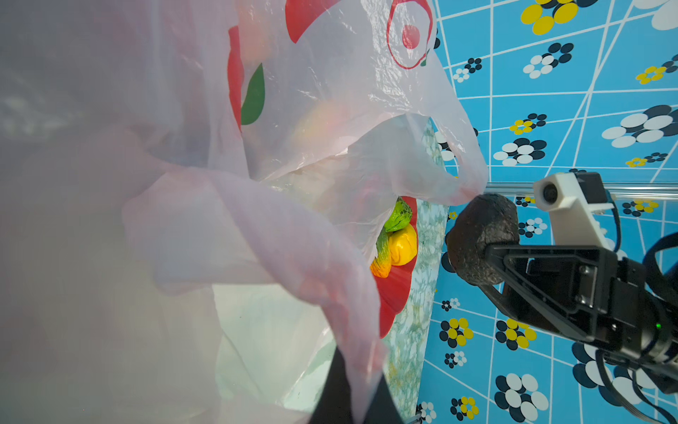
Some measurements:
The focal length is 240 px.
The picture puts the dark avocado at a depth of 0.205m.
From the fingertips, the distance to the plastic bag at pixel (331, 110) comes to 0.139m.
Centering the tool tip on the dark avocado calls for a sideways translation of 0.109m to the right.
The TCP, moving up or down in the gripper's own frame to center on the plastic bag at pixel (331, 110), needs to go 0.062m up.
